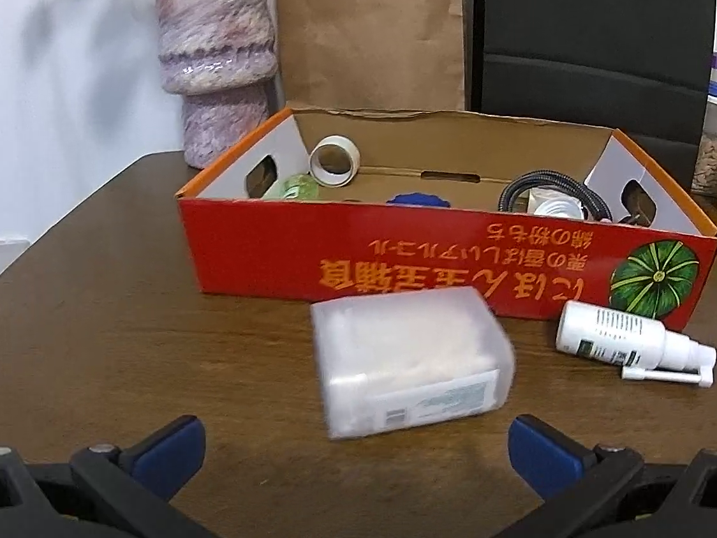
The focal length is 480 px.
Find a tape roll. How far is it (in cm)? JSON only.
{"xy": [333, 160], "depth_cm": 46.2}
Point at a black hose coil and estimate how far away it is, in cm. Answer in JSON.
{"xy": [554, 177], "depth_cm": 34.8}
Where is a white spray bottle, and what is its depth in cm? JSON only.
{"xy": [632, 345], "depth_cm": 22.4}
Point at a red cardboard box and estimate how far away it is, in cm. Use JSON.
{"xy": [425, 265], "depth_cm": 26.5}
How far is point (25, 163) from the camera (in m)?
0.660
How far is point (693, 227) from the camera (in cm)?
24.6
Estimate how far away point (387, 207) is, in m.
0.247
